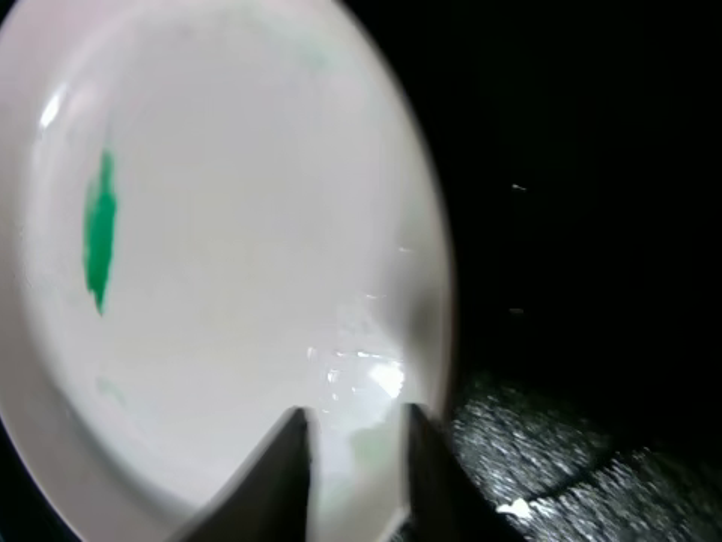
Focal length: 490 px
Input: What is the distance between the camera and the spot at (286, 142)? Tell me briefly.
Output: Approximately 134 mm.
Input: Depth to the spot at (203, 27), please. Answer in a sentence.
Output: It's 139 mm away.
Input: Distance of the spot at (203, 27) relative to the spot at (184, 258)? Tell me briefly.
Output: About 69 mm apart.
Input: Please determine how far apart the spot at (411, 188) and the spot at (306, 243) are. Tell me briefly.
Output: Around 33 mm.
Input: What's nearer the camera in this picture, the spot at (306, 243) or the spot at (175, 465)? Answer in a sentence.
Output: That's the spot at (306, 243).
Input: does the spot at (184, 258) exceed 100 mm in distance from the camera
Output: yes
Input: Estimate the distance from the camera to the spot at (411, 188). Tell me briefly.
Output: 122 mm or so.
